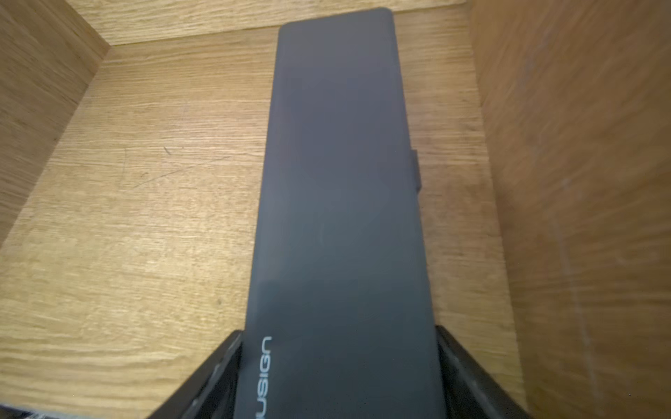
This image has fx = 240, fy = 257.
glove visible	No
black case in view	Yes
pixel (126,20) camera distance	19.4 cm
